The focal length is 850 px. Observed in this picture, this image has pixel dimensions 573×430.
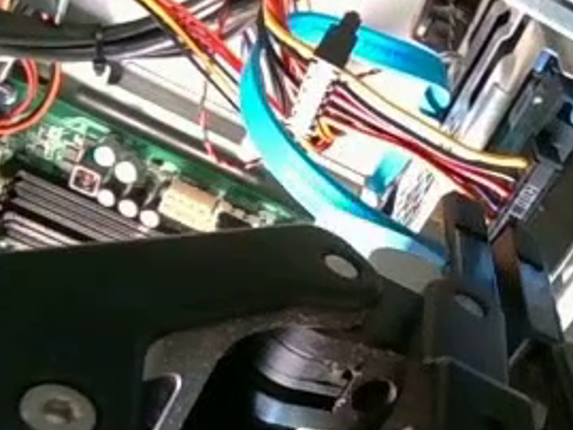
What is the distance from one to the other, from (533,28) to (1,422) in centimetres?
15.1

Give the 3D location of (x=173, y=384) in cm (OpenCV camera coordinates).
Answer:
(-1.3, 1.9, 9.7)

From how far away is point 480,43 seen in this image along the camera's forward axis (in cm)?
23.9

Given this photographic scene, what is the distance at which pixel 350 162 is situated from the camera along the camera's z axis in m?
0.347

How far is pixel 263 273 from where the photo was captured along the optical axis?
10.6 centimetres

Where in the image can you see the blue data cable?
[299,156]

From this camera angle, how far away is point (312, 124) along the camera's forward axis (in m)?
0.178

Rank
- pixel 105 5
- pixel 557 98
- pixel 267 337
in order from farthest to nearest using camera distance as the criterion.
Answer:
pixel 105 5 → pixel 557 98 → pixel 267 337

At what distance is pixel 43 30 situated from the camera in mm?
280

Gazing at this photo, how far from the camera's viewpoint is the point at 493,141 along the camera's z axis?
0.184 metres

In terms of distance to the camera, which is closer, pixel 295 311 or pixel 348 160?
pixel 295 311

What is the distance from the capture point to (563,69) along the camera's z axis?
169 mm

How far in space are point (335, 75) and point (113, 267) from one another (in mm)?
83

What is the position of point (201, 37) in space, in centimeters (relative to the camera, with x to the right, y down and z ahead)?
(-2.4, -5.1, 26.0)

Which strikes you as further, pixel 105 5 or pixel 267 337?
pixel 105 5

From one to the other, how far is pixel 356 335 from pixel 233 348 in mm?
18

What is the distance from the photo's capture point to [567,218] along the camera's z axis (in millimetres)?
182

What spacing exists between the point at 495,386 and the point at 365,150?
0.246 meters
